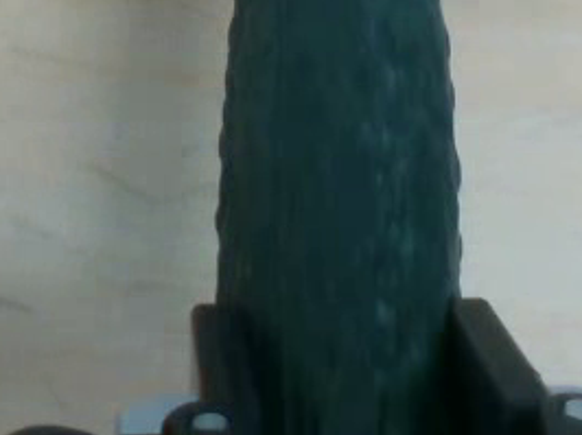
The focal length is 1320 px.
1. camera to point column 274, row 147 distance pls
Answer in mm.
193 millimetres
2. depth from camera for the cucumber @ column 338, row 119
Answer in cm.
19.2 centimetres
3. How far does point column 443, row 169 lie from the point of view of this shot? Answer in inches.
7.7 inches
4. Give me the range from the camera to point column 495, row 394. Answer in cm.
16.5 centimetres
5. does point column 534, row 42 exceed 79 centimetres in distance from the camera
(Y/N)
N
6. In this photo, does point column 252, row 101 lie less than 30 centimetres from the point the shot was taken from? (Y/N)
Y
